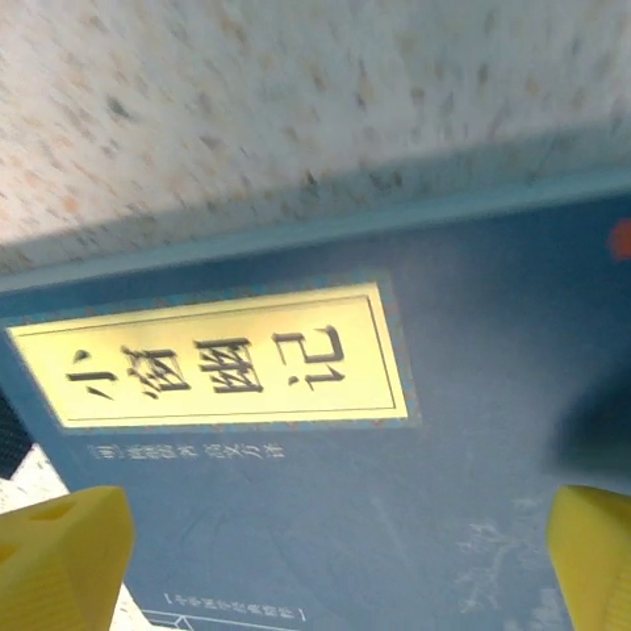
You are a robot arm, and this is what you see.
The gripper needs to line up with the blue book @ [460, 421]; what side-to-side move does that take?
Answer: 2.4 centimetres right
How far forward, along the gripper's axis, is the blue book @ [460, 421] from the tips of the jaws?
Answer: 1.4 centimetres
